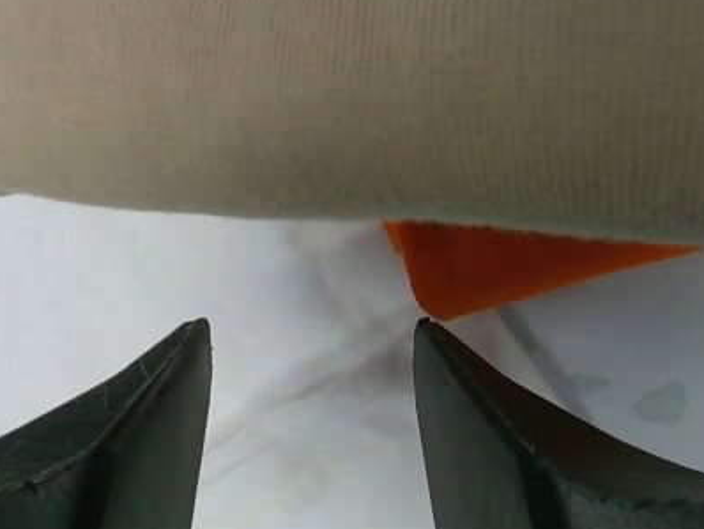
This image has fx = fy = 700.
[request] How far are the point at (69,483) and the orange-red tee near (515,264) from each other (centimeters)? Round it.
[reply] 10 cm
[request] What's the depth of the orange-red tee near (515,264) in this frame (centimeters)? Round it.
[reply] 14 cm
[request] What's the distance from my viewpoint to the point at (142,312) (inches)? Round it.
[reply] 8 in
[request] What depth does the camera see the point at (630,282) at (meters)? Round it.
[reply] 0.15 m
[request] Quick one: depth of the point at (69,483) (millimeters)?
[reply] 65 mm
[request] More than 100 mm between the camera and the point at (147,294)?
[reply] yes
